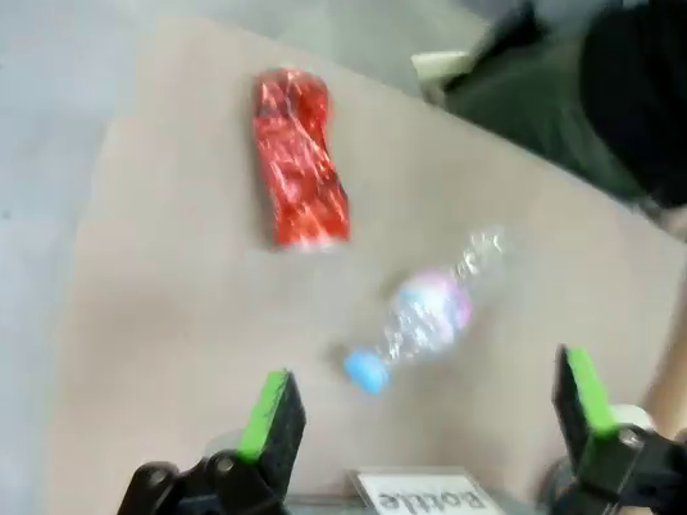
sensor-to-point (506, 475) distance - 42.8 cm
Euclidean point (418, 131)–point (44, 196) - 92.6 cm
farther-by point (437, 487) vs point (294, 147) - 6.4 cm
camera distance difference point (44, 196) vs point (418, 131) - 52.6 cm
point (437, 487)–point (431, 463) distance - 2.6 cm
closer: point (431, 463) or point (679, 455) - point (679, 455)
